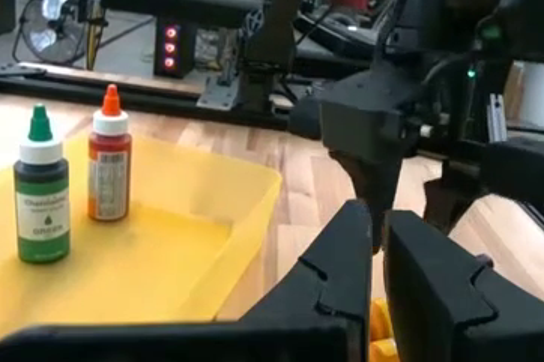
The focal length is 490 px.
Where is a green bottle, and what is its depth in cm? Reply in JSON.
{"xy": [41, 170], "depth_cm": 32.4}
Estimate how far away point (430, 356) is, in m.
0.07
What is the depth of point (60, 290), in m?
0.30
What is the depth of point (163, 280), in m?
0.33
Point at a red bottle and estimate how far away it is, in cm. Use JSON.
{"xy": [111, 141], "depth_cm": 39.2}
